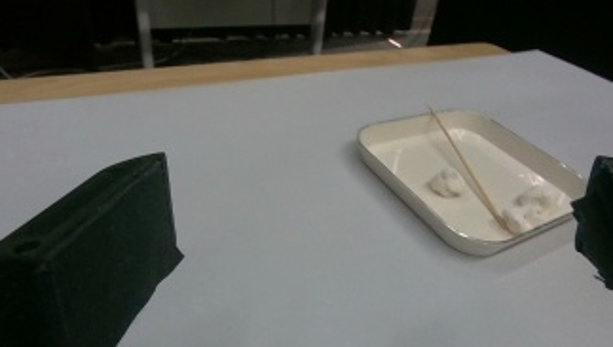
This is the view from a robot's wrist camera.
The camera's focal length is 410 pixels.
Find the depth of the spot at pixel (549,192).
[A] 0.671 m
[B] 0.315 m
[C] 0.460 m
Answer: B
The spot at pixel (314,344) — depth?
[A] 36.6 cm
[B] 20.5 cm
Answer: B
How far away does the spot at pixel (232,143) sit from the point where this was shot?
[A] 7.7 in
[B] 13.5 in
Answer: B
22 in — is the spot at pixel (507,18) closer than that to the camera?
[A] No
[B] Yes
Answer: A
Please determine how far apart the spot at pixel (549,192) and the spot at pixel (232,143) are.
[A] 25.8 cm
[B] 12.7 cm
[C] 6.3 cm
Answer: A
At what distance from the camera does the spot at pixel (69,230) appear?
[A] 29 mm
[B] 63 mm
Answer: B
